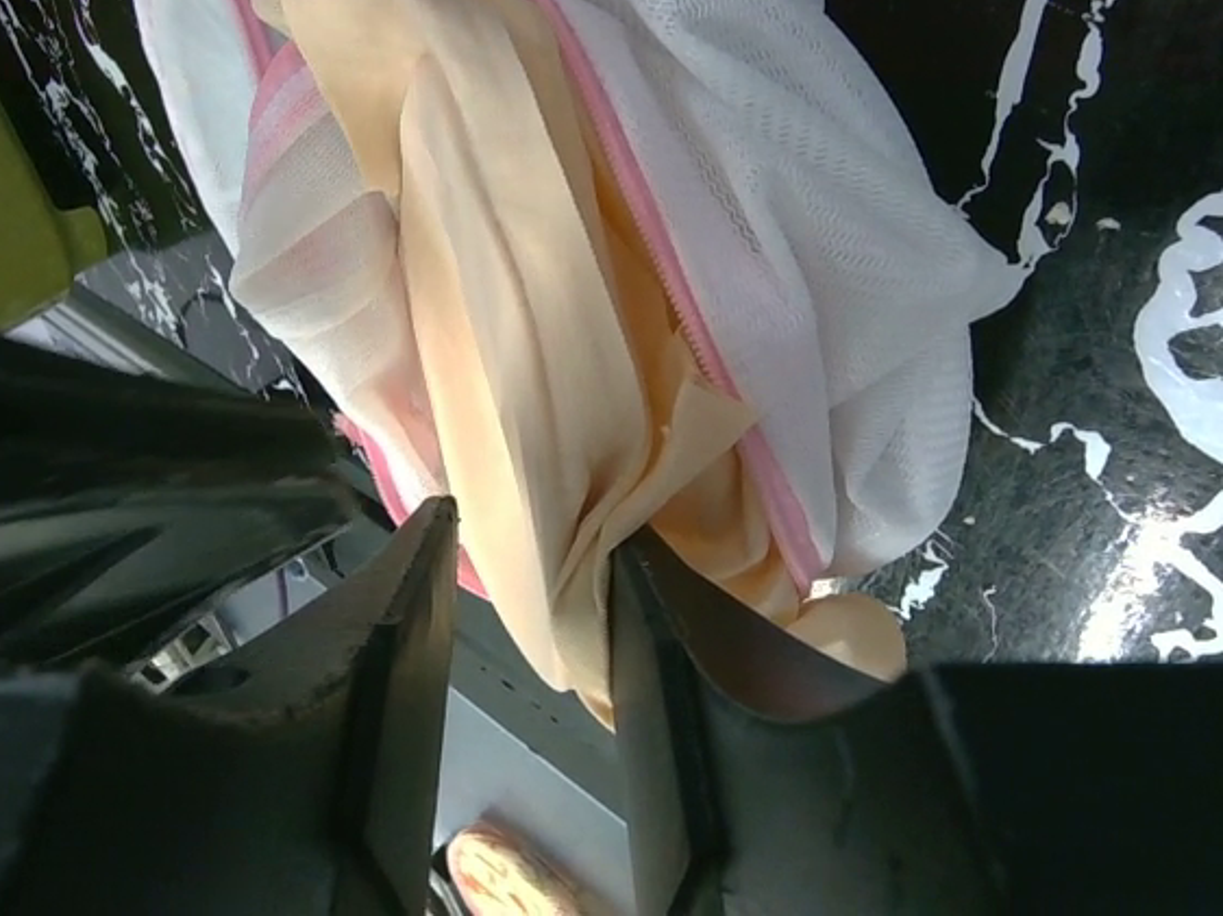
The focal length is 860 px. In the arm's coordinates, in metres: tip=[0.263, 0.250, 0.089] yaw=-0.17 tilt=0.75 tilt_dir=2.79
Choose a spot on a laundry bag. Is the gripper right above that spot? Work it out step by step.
Laundry bag: at (788, 155)
Spot straight below the gripper: (525, 514)
Error right in the image ~ 0.018 m
Error up in the image ~ 0.059 m
Image right, in the arm's axes = (cos(yaw), sin(yaw)) = (cos(-0.17), sin(-0.17)) = (0.986, -0.169)
Image up, in the arm's axes = (-sin(yaw), cos(yaw)) = (0.169, 0.986)
Move = error right * image right + error up * image up = 0.018 * (0.986, -0.169) + 0.059 * (0.169, 0.986) = (0.028, 0.055) m
New position = tip + move = (0.263, 0.250) + (0.028, 0.055) = (0.291, 0.305) m
Distance to move = sqrt(0.028**2 + 0.055**2) = 0.062 m
Lined up (within 0.02 m)? 0.062 >= 0.02, so no
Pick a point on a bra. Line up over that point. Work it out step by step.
Bra: at (484, 242)
Spot straight below the gripper: (525, 514)
Error right in the image ~ -0.007 m
Error up in the image ~ 0.052 m
Image right, in the arm's axes = (cos(yaw), sin(yaw)) = (cos(-0.17), sin(-0.17)) = (0.986, -0.169)
Image up, in the arm's axes = (-sin(yaw), cos(yaw)) = (0.169, 0.986)
Move = error right * image right + error up * image up = -0.007 * (0.986, -0.169) + 0.052 * (0.169, 0.986) = (0.002, 0.052) m
New position = tip + move = (0.263, 0.250) + (0.002, 0.052) = (0.265, 0.302) m
Distance to move = sqrt(0.002**2 + 0.052**2) = 0.052 m
Already lined up (within 0.02 m)? 0.052 >= 0.02, so no
